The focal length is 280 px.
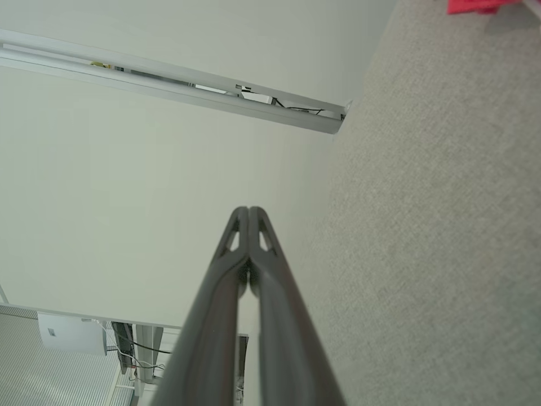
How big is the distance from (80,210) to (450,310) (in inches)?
36.24

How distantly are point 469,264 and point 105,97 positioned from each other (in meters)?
0.718

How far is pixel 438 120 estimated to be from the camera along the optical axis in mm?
188

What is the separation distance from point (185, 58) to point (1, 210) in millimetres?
747

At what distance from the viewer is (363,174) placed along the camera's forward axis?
0.272 meters

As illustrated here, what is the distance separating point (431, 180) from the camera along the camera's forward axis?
0.607ft

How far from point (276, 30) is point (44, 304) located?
1318 millimetres

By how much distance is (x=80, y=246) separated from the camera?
0.875 metres

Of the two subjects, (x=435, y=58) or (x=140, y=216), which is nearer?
(x=435, y=58)

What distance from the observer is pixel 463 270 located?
0.153 metres

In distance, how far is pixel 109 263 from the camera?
93.1 centimetres

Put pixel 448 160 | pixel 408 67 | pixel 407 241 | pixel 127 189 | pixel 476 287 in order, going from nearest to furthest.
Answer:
pixel 476 287, pixel 448 160, pixel 407 241, pixel 408 67, pixel 127 189

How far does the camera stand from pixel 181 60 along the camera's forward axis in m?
0.571

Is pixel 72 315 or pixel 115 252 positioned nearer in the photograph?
pixel 115 252

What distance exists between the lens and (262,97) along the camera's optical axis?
64.0 cm

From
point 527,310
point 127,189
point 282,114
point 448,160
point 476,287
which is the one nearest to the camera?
point 527,310

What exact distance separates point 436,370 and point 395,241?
3.28 inches

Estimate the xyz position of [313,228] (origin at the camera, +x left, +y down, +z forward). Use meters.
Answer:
(-0.058, 0.034, 0.378)

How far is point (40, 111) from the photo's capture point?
0.609 m

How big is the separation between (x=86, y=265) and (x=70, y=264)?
0.055 metres

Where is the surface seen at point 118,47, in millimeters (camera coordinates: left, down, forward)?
(317, -326, 547)

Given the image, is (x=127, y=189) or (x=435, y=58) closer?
(x=435, y=58)

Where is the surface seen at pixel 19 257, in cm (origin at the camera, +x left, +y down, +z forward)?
(87.8, 19.1, 88.9)
